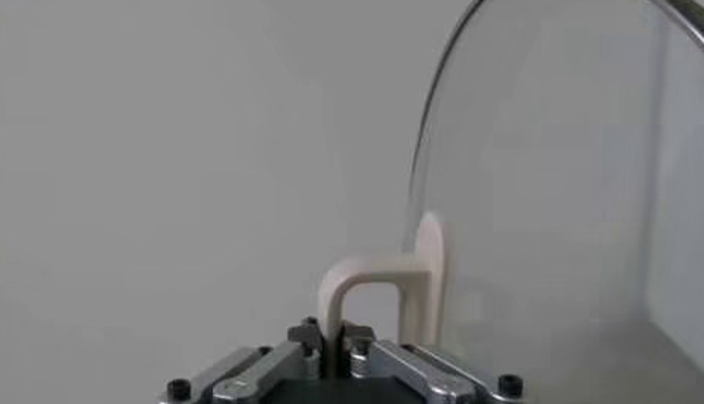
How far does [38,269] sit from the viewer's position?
64.6 centimetres

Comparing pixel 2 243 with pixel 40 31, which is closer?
pixel 40 31

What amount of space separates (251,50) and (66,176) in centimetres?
29.2

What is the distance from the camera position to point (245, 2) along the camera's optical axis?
0.543 metres

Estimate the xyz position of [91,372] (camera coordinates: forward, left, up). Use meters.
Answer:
(0.696, 0.385, -0.253)

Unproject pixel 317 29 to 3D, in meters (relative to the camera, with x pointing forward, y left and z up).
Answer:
(0.551, 0.040, 0.187)

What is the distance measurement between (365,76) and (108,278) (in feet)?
1.416

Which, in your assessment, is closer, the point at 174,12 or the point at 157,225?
the point at 174,12

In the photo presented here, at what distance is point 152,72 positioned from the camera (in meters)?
0.567

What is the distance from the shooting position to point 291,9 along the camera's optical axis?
544 millimetres

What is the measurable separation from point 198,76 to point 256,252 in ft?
0.746

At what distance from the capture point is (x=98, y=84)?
571 mm

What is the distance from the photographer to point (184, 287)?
2.147 feet

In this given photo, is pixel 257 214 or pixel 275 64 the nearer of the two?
pixel 275 64

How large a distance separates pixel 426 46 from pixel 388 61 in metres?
0.043

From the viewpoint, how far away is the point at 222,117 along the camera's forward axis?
58.3 cm

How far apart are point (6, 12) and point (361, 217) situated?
482 millimetres

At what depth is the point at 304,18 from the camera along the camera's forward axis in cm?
54.8

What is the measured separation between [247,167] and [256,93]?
90 millimetres

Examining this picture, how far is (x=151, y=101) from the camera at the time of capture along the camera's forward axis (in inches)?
22.74

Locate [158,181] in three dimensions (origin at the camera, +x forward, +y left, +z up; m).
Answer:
(0.609, 0.243, 0.026)
